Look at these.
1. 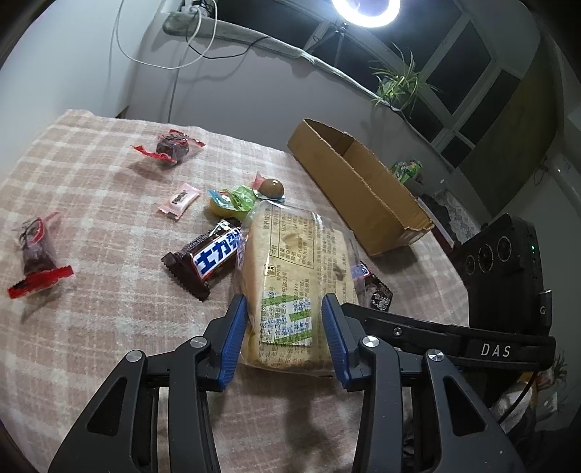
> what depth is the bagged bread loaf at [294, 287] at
Looks like 0.128 m.
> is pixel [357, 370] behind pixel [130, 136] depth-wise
no
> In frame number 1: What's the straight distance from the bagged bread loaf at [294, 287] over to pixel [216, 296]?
About 0.058 m apart.
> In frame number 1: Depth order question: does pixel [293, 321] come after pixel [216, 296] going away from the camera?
no
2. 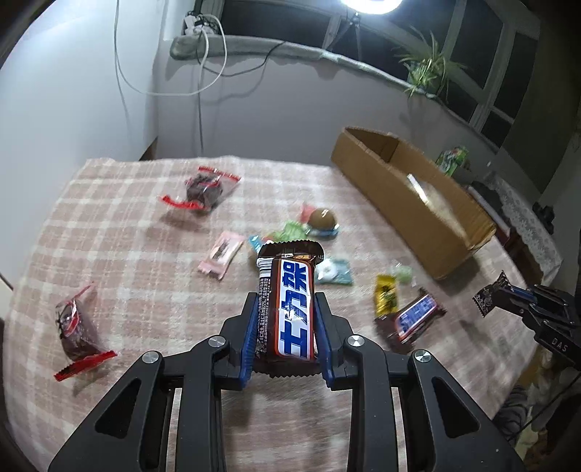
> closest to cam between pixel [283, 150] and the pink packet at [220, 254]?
Closer: the pink packet at [220, 254]
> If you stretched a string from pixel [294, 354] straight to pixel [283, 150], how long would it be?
It comes to 0.695 m.
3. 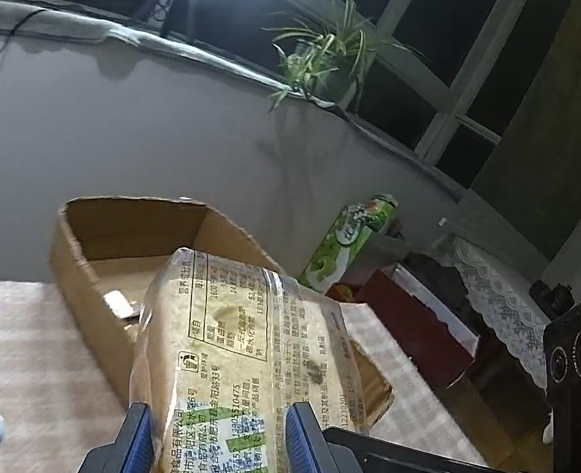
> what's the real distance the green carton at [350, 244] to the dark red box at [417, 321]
Best guess: 0.244 m.
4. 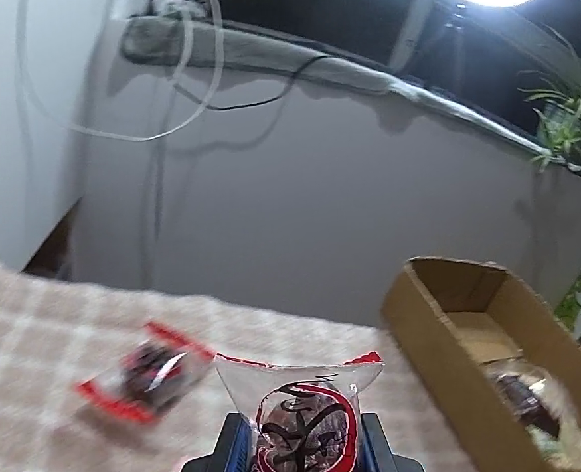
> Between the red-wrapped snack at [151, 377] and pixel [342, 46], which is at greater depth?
The more distant is pixel [342, 46].
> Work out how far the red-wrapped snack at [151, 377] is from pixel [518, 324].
approx 0.367 m
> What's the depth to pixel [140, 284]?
That's 0.758 m.
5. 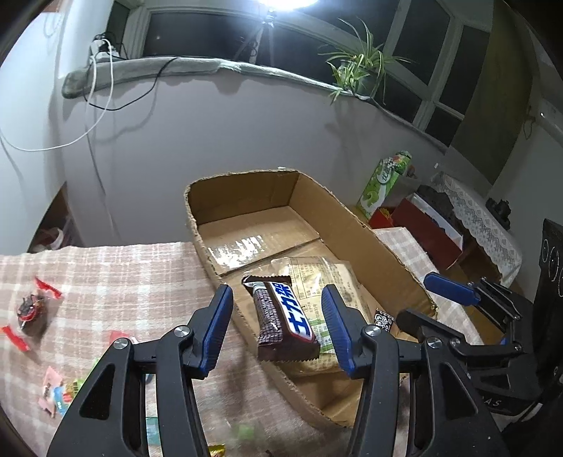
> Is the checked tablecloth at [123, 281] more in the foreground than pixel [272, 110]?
yes
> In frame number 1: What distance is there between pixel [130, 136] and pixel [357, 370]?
I get 0.312 m.
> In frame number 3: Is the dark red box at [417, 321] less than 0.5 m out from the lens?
no
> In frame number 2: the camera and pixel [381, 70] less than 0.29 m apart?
no
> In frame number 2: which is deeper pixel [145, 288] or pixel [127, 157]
Pixel [127, 157], it's more distant.
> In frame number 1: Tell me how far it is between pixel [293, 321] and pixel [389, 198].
Straight line: 0.358 m.
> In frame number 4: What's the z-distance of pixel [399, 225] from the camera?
0.735 m or so.
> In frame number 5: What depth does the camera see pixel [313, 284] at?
Maybe 0.177 m.
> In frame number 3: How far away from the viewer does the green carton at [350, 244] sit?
0.948 m from the camera.
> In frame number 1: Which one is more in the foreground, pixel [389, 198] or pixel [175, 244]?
The nearer one is pixel [175, 244].
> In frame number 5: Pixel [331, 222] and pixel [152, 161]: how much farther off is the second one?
Estimated 0.219 m.
